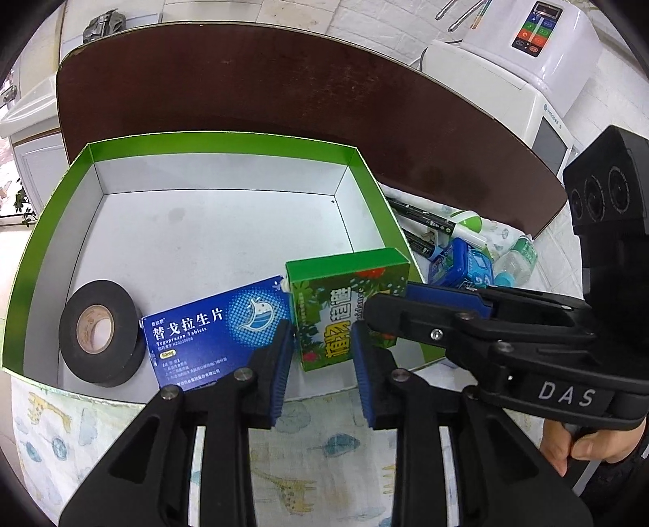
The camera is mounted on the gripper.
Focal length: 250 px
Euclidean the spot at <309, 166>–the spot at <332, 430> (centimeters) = 24
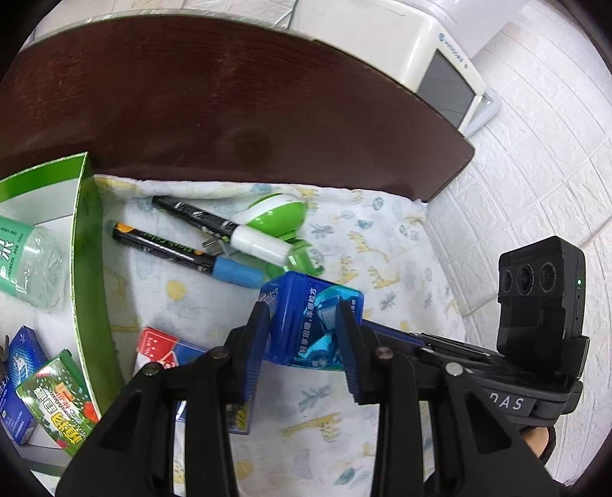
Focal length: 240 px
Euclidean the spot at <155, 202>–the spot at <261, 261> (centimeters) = 11
